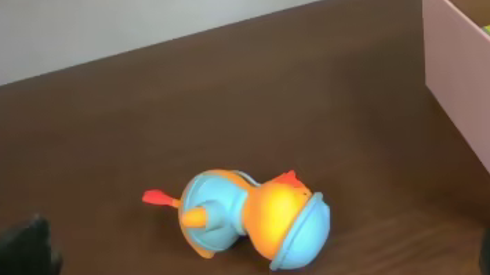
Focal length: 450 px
how far forward must the claw go to be level with the blue-orange duck toy
14.3 cm

how much do we shift the wrist sideways to center the fingers on the blue-orange duck toy
2.6 cm to the left

